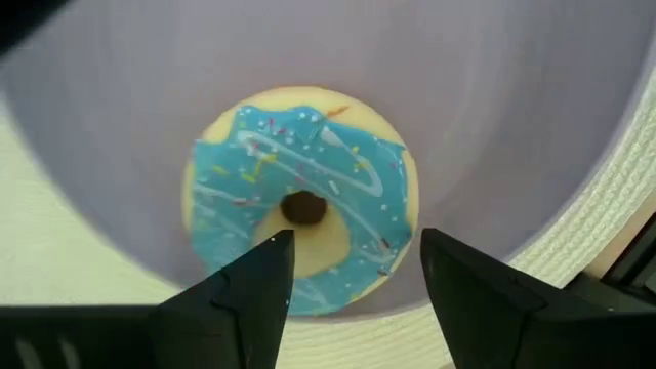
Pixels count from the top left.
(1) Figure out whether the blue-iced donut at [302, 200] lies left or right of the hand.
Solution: left
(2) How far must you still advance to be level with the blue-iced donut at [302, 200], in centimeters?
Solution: ~0.8 centimeters
